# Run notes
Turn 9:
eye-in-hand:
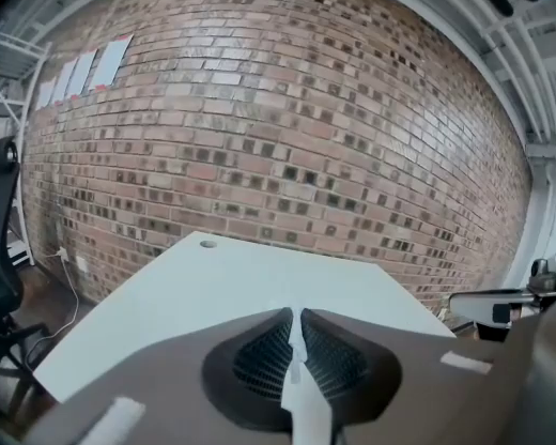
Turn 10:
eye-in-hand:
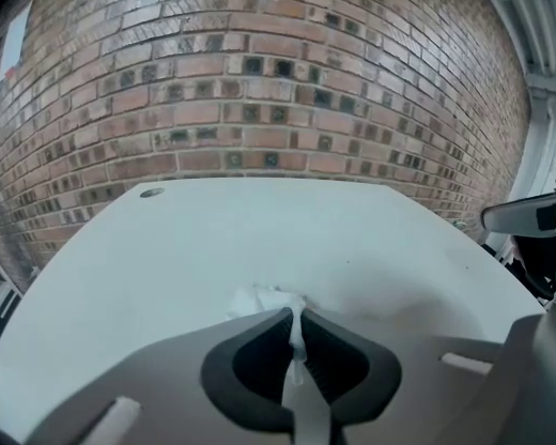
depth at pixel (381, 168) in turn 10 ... 493 mm
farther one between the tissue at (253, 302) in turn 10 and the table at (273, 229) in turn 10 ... The table
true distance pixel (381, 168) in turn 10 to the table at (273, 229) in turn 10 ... 502 mm
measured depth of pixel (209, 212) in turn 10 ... 254 mm
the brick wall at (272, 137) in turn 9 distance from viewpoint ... 539 mm
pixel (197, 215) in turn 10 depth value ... 243 mm
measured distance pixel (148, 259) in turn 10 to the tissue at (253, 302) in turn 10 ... 131 mm
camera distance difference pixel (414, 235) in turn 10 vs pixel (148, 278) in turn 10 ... 91 mm
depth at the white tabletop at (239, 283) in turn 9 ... 360 mm
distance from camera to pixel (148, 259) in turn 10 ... 156 mm
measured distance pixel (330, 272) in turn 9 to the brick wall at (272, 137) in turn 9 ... 510 mm
